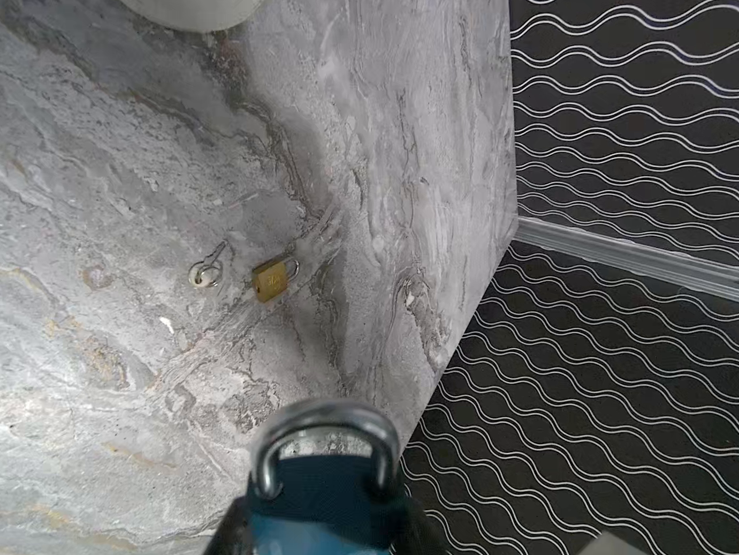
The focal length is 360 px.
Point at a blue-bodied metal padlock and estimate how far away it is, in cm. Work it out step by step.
Position in the image: (324, 502)
Endpoints: (246, 495), (399, 482)
Size in the image = sqrt((399 - 246)^2 + (495 - 482)^2) = 154 px
True size: about 3.6 cm
Distance = focal length * true size / size in the image = 360 * 3.6 / 154 = 8.4 cm
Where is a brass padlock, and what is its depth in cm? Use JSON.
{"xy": [270, 277], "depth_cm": 26.6}
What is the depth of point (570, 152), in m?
0.583
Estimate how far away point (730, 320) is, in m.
0.583
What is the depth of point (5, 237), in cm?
15.5
